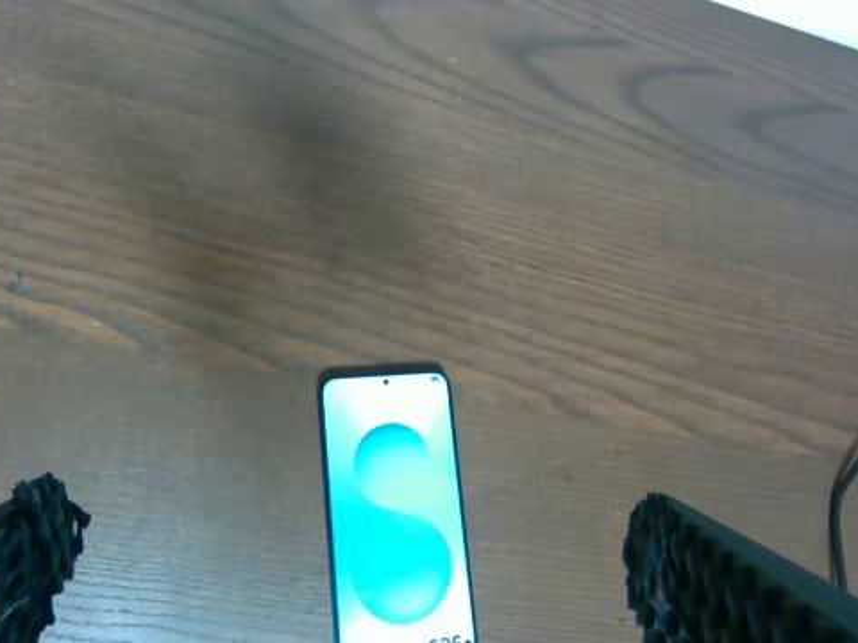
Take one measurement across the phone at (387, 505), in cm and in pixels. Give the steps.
Real size ≈ 7.5 cm
Endpoints: (327, 510), (462, 500)
Apparent size = √((462 - 327)² + (510 - 500)²) = 135 px
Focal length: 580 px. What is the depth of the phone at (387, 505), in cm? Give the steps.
Distance = focal length × real size / apparent size = 580 × 7.5 / 135 = 32.2 cm
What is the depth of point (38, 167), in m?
0.312
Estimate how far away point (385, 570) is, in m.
0.301
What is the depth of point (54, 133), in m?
0.318
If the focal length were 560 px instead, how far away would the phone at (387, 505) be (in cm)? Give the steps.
Distance = focal length × real size / apparent size = 560 × 7.5 / 135 = 31.1 cm
